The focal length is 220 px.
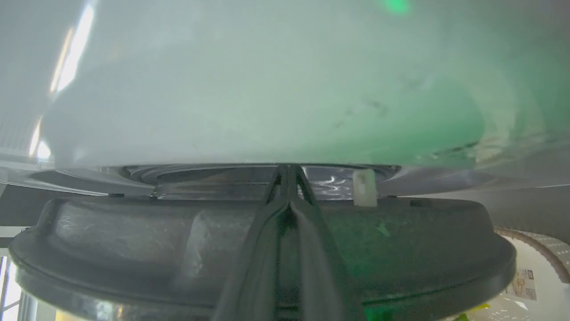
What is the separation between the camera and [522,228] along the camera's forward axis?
0.268 m
